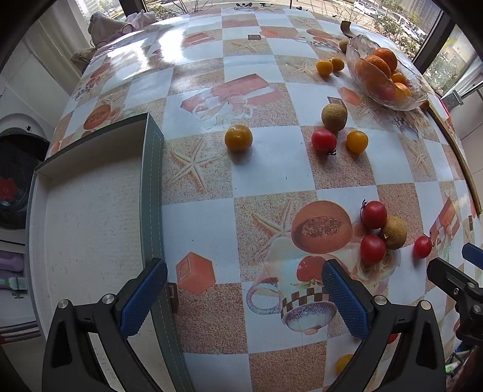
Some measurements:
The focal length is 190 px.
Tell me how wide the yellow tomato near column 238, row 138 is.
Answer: 0.022 metres
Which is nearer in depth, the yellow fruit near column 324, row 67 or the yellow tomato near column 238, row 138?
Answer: the yellow tomato
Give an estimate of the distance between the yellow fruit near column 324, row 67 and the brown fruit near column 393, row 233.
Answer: 0.196 metres
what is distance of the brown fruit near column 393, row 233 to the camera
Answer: 0.111 metres
